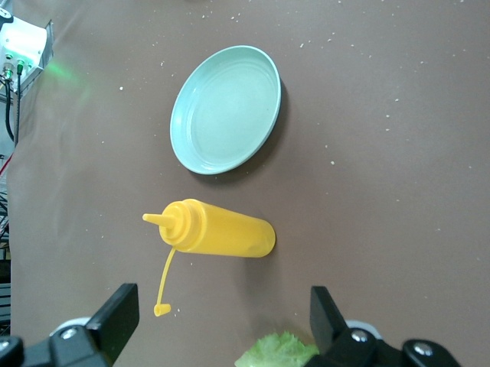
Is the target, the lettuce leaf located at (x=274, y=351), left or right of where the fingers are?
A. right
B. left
A.
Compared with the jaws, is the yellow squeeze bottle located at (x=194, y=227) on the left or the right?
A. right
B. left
B.
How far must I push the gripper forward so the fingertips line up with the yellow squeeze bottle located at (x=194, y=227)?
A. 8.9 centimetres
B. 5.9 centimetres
A.
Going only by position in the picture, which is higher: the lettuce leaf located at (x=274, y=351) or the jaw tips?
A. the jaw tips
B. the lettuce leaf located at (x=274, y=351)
A.
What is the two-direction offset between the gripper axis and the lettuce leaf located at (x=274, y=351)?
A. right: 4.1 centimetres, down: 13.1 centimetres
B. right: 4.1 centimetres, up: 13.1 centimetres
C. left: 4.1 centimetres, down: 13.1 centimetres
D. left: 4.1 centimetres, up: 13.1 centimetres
A.
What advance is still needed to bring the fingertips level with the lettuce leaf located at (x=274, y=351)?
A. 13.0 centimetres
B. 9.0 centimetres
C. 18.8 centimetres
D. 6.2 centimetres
A.
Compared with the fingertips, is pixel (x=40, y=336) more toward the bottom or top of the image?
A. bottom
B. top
A.
